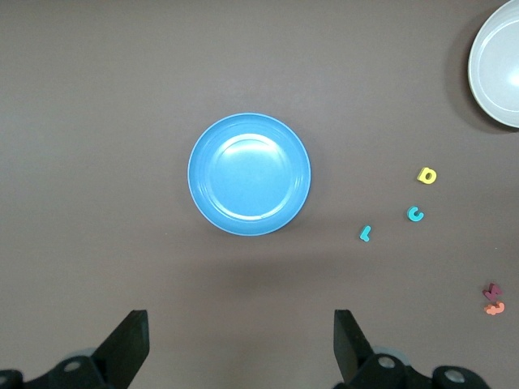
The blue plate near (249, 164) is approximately 7.7 in in width.
